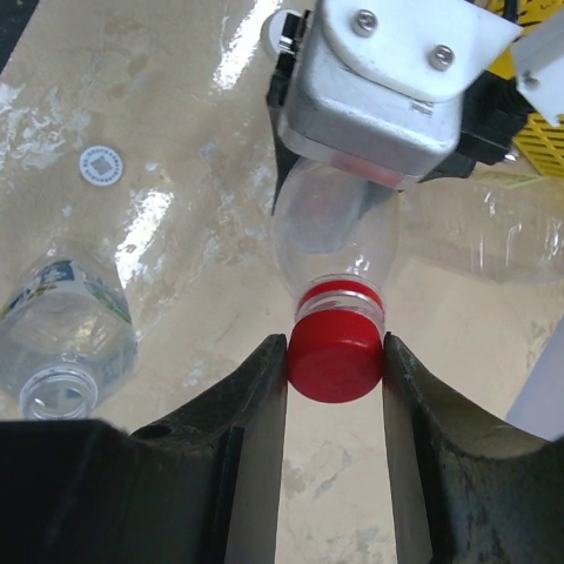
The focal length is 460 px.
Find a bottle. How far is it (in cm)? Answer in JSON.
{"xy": [336, 217], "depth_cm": 18.3}
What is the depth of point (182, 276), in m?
0.403
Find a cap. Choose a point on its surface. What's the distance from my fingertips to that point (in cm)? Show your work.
Where the fingertips would meet: at (335, 344), depth ≈ 14.9 cm
Cap: at (334, 347), depth ≈ 13.5 cm
Ahead = object depth - fingertip depth = 13.5 - 14.9 = -1.4 cm
Right of the fingertips ≈ 0.0 cm
Down from the fingertips ≈ -0.1 cm
Straight-line distance = sqrt(ahead^2 + right^2 + down^2) = sqrt((-1.4)^2 + 0.0^2 + (-0.1)^2) = 1.4 cm
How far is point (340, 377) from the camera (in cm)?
14.3
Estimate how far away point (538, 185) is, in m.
0.343
